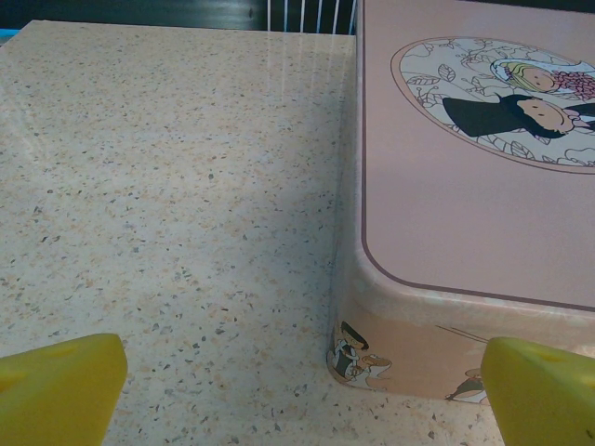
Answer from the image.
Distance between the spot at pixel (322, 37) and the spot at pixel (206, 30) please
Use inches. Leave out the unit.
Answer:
5.1
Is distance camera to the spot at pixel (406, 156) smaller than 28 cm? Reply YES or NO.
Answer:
YES
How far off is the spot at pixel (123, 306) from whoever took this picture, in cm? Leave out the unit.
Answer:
17.6
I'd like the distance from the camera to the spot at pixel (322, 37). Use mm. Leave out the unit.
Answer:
403
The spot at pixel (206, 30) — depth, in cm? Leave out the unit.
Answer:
39.8
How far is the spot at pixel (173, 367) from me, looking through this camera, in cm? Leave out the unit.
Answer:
15.9
